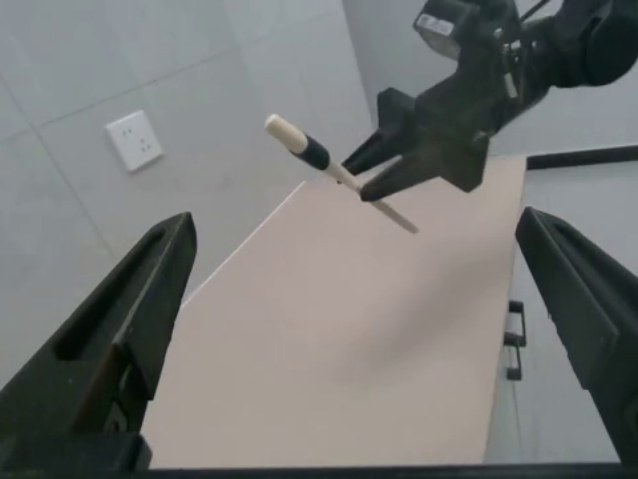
Of the point at (451, 325) and the point at (484, 414), the camera is closer to the point at (484, 414).
The camera depth at the point at (103, 51) is 0.746 m.
The point at (209, 445) has a depth from the camera of 0.574 m.
